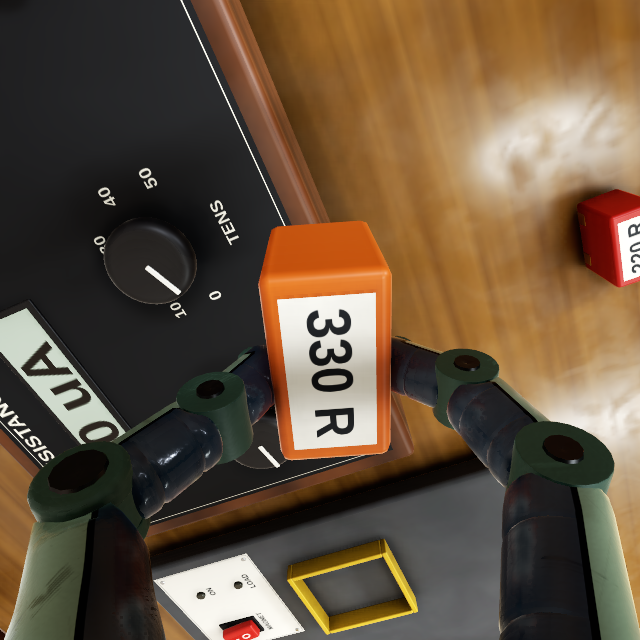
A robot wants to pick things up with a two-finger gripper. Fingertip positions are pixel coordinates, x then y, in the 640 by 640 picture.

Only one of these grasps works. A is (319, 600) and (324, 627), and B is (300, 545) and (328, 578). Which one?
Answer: B

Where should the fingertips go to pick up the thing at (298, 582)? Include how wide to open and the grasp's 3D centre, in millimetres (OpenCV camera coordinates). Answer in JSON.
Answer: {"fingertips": [[366, 566], [422, 560]], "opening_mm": 42, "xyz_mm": [56, 183, 337]}

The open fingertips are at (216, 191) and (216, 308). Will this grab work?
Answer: No

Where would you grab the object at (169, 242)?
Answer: [[100, 198], [216, 298]]

